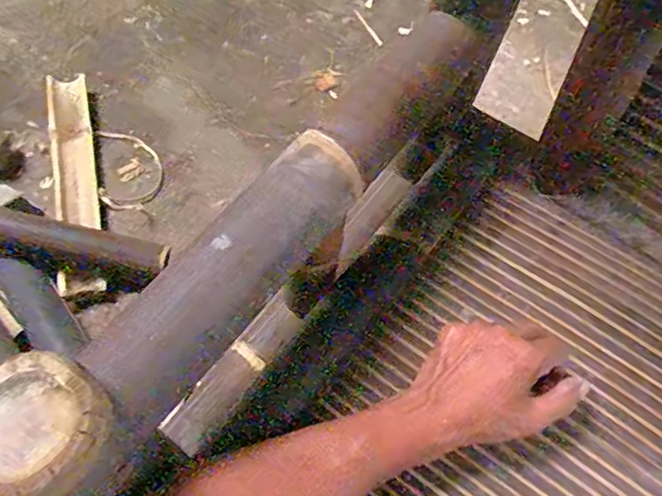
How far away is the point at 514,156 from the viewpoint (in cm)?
53.6

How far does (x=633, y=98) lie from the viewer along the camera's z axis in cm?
51.2

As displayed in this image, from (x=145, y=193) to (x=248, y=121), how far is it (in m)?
0.270

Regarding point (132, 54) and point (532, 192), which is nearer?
point (532, 192)

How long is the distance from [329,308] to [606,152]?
317 millimetres

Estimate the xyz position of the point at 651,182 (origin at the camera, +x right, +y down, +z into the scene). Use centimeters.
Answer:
(31.6, -6.4, 52.7)

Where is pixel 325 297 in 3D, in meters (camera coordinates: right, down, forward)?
(-0.005, 0.047, 0.500)

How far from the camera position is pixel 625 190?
0.535 meters

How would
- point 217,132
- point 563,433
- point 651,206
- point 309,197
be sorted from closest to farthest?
point 309,197 < point 563,433 < point 651,206 < point 217,132

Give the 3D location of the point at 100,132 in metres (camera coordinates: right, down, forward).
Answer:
(-0.408, -0.204, 0.944)

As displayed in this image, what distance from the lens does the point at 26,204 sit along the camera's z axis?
85.2 cm

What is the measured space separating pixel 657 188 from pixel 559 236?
103mm

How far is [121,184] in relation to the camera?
92.2cm

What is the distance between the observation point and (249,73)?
3.576 ft

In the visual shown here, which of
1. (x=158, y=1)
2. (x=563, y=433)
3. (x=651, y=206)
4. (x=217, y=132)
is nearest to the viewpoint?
(x=563, y=433)

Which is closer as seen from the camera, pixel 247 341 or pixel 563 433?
pixel 563 433

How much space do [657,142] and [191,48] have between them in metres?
0.872

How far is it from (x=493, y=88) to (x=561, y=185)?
620 millimetres

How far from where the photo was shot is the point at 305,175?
14.79 inches

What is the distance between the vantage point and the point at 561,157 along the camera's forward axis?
0.537 m

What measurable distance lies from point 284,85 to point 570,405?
0.872 m

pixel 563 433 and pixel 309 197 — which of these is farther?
pixel 563 433

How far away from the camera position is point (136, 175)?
37.10 inches
